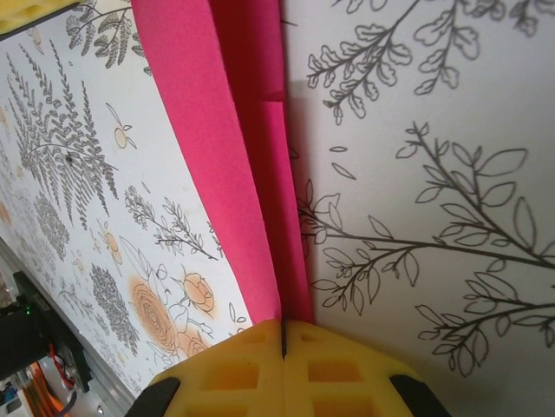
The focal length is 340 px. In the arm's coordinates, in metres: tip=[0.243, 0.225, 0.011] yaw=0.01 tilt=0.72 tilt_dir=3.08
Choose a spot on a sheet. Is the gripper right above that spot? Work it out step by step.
Sheet: pixel (218, 130)
Going straight down, the gripper lands at: (293, 329)
Error right in the picture: about -0.019 m
Error up in the picture: about 0.054 m
Picture right, in the arm's axes = (cos(yaw), sin(yaw)) = (cos(0.01), sin(0.01)) = (1.000, 0.010)
Picture up, in the arm's axes = (-sin(yaw), cos(yaw)) = (-0.010, 1.000)
Move = error right * picture right + error up * picture up = -0.019 * (1.000, 0.010) + 0.054 * (-0.010, 1.000) = (-0.020, 0.054) m
New position = tip + move = (0.243, 0.225) + (-0.020, 0.054) = (0.223, 0.279) m
Distance to move = sqrt((-0.020)^2 + 0.054^2) = 0.058 m
Lined up (within 0.02 m)? 0.058 >= 0.02, so no
